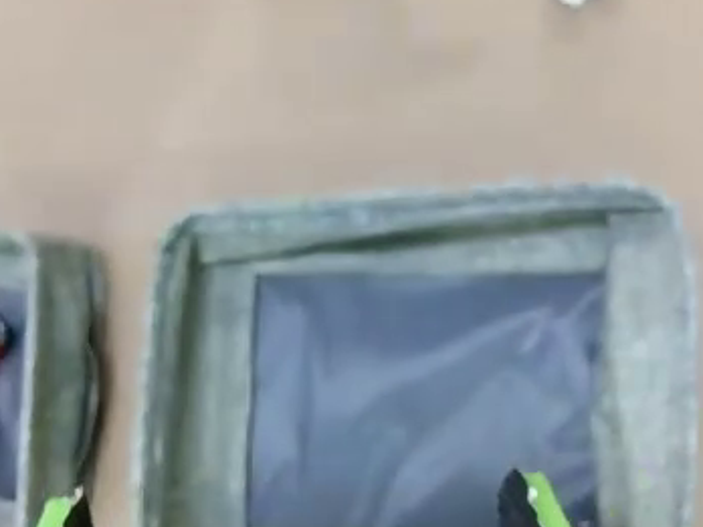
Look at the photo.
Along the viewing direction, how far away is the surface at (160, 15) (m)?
0.51 metres
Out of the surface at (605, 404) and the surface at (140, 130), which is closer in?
The surface at (605, 404)
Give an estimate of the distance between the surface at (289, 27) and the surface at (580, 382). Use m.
0.29 metres
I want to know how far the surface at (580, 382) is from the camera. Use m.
0.40 metres
